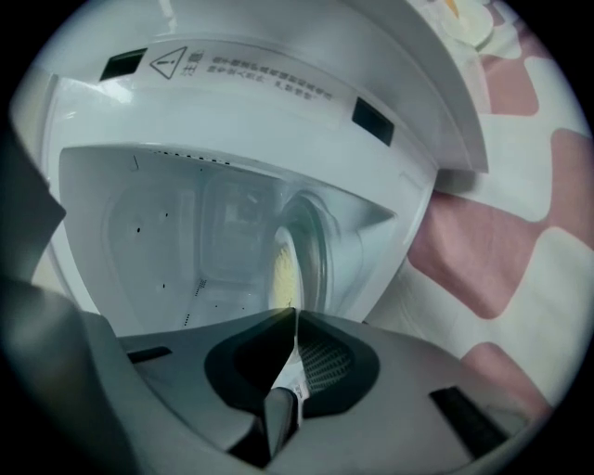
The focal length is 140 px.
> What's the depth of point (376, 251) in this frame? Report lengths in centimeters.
Approximately 8.4 cm.
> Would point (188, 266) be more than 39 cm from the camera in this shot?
No.
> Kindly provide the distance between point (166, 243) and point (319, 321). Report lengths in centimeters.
Approximately 23.1 cm.
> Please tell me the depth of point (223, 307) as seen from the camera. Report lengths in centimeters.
Approximately 29.9 cm.
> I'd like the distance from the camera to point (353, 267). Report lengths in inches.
Approximately 3.9 in.
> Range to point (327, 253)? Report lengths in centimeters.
Approximately 12.5 cm.
